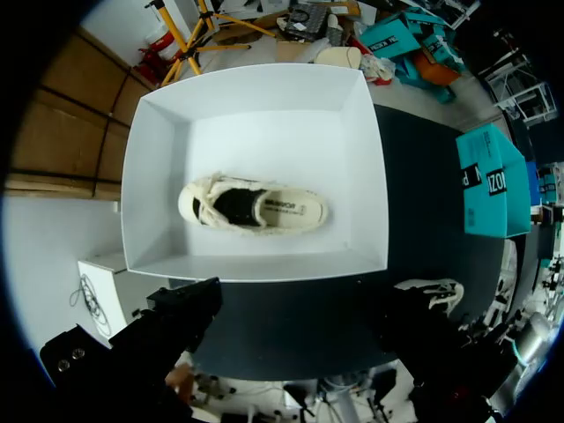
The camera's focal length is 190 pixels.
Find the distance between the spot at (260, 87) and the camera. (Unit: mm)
Around 260 mm.

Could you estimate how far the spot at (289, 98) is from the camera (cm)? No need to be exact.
Estimated at 30 cm.

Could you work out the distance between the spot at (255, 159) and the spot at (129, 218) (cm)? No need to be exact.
My estimate is 25 cm.

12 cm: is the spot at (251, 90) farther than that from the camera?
yes

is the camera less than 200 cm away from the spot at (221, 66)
yes

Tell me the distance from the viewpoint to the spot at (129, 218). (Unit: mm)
Depth: 216 mm.

